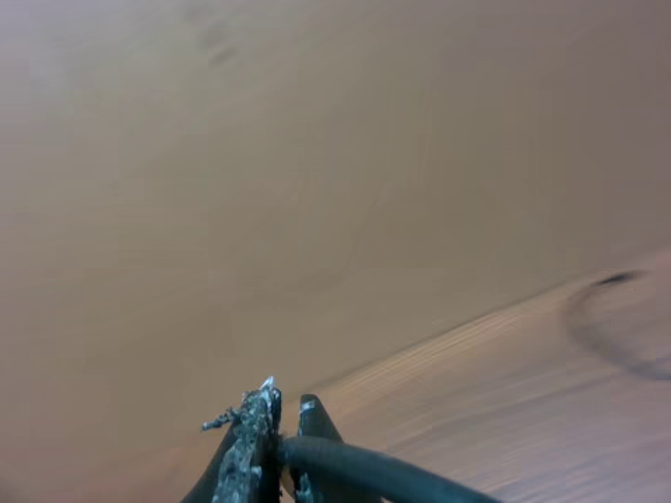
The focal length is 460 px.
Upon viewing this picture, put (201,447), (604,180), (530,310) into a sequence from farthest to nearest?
(201,447) → (530,310) → (604,180)

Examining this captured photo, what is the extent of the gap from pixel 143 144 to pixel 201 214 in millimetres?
119

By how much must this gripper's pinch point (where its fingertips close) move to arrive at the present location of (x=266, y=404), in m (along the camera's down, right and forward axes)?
(-0.006, -0.004, -0.011)

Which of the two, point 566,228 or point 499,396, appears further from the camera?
point 566,228

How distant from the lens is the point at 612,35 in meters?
0.552

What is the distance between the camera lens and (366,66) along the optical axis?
0.541 metres

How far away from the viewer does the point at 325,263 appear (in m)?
0.668

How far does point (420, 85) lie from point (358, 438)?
0.485 metres

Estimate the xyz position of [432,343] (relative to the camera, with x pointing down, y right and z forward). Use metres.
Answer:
(0.144, 0.150, 0.729)

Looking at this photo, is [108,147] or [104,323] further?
[104,323]

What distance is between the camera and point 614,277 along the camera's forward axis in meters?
0.663

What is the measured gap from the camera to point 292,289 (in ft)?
2.250

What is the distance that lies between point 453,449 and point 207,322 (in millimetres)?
393

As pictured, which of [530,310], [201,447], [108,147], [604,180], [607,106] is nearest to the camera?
[108,147]

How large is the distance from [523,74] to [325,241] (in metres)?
0.323

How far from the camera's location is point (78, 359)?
0.719 metres

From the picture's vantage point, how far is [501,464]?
1.775 feet

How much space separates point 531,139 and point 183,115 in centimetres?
44.3

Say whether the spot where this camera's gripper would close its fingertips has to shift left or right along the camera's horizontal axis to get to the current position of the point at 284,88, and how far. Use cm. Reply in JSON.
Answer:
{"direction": "left", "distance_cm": 5.3}

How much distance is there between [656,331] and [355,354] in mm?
400

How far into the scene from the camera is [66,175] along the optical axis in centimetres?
56.9

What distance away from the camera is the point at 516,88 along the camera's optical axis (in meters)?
0.572

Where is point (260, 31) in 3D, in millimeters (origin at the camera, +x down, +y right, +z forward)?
(-253, -86, 512)

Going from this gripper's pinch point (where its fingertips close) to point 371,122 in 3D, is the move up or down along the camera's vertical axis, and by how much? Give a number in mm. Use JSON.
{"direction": "up", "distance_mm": 196}

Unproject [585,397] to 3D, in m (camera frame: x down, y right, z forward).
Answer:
(0.171, 0.290, 0.556)

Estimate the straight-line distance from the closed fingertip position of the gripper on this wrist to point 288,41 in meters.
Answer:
0.510

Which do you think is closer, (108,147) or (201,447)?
(108,147)
